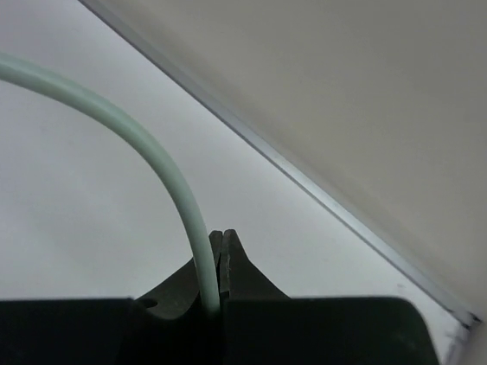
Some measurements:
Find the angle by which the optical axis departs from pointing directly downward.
31°

